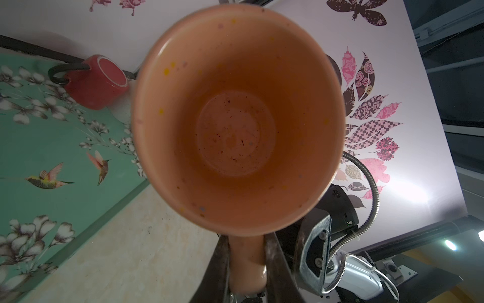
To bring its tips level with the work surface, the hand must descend 31 cm.
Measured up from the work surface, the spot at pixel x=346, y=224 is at 40 cm.
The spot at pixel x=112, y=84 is 8 cm above the work surface.
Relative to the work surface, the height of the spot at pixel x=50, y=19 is 3 cm.
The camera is 35 cm above the work surface.
